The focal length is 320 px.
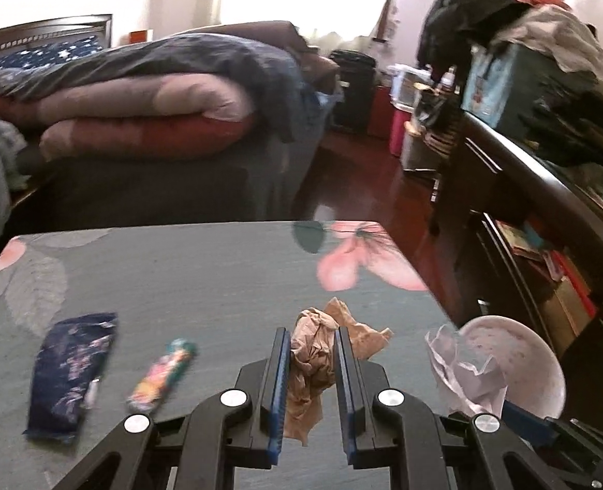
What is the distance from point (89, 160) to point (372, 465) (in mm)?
746

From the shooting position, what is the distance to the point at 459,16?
0.94 meters

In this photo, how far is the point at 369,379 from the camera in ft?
0.28

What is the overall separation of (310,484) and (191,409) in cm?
10.5

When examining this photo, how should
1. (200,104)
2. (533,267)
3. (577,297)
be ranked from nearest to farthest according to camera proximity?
(200,104) → (577,297) → (533,267)

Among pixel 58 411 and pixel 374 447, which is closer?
pixel 374 447

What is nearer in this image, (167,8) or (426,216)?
(426,216)

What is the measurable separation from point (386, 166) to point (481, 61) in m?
1.27

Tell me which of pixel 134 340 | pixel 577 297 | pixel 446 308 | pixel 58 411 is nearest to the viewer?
pixel 58 411

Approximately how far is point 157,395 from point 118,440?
18.0 cm

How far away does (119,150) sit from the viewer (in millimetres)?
547

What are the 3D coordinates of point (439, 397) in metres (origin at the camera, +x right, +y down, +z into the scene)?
(0.123, 0.135, 0.240)

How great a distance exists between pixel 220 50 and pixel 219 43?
0.02m

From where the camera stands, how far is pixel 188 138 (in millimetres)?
522

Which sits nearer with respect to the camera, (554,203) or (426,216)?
(554,203)

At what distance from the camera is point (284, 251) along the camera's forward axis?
1.265ft

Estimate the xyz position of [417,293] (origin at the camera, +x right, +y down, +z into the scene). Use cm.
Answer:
(13.6, 5.7, 35.2)

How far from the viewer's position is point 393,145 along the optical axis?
238.5 cm

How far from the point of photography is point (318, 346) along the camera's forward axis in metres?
0.12

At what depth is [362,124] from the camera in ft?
8.61

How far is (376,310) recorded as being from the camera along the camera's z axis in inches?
12.71

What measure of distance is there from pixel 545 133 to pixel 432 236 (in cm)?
90.3

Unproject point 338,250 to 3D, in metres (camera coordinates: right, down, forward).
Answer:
(0.046, 0.007, 0.401)
